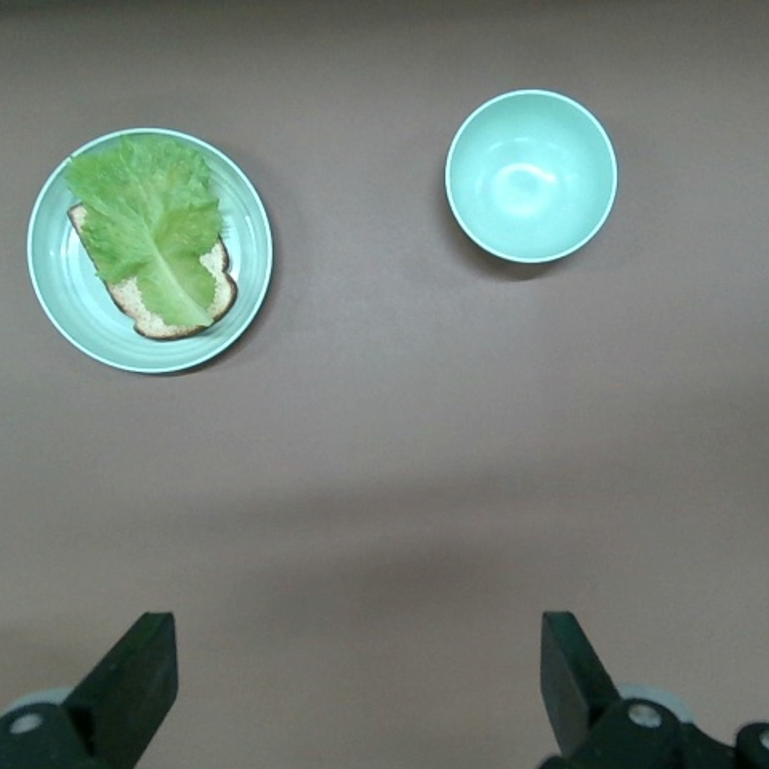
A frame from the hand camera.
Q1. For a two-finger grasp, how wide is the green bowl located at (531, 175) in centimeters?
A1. About 13.4 cm across.

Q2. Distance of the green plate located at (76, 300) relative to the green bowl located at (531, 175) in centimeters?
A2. About 39.7 cm.

